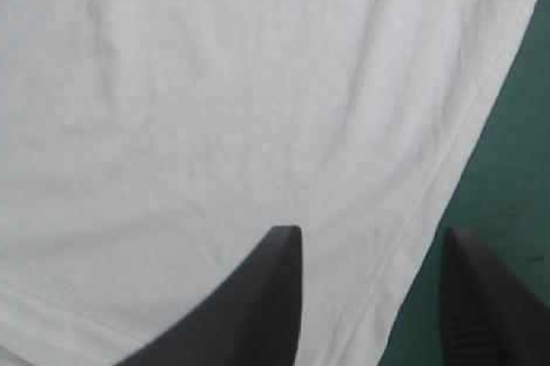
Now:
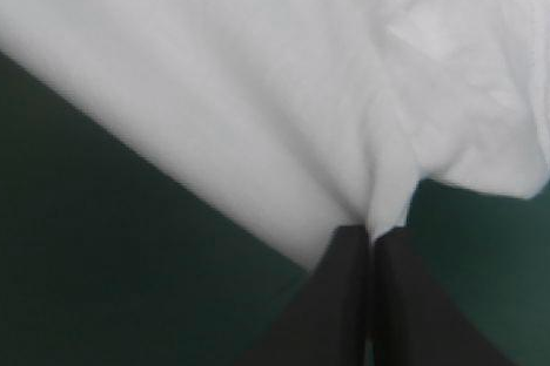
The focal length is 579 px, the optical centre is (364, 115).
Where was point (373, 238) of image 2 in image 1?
on the gripper
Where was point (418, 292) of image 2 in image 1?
on the gripper
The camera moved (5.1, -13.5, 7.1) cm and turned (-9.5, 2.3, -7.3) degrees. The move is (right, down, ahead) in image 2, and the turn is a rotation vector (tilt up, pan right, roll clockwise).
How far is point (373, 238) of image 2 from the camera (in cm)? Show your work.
In image 1: it moves with the camera, so can't triangulate
Depth by eye: about 11.3 cm
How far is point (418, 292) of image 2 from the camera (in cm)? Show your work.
In image 1: it moves with the camera, so can't triangulate
Depth by eye: about 9.1 cm
